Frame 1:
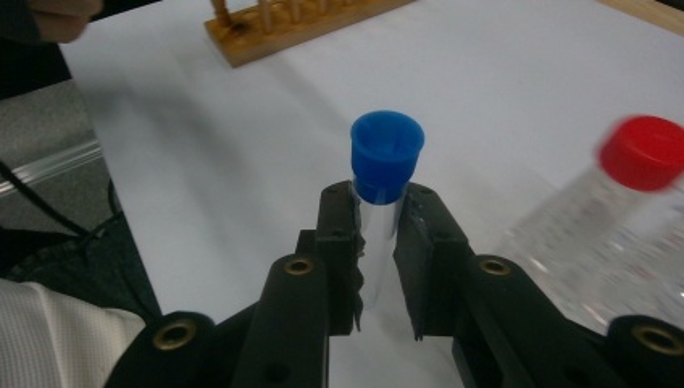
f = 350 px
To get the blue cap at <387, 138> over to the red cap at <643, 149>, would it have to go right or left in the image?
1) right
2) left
1
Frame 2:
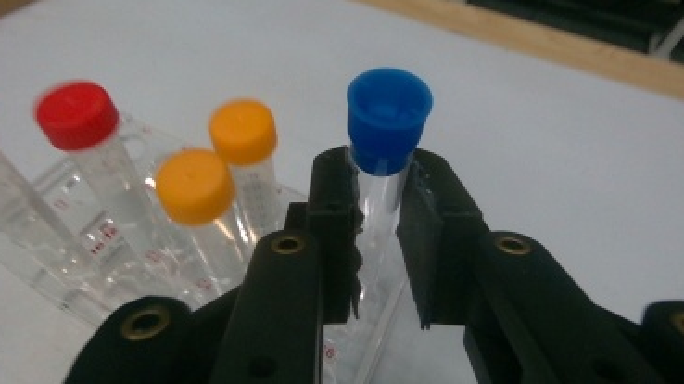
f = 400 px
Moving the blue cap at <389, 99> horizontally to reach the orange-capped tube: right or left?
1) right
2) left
2
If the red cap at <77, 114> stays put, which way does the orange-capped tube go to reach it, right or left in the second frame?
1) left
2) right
1
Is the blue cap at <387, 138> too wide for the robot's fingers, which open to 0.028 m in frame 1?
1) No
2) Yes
1
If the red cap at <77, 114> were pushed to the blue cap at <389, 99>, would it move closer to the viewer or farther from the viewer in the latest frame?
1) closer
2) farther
1
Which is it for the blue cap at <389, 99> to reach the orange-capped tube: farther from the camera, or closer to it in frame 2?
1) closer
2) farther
2
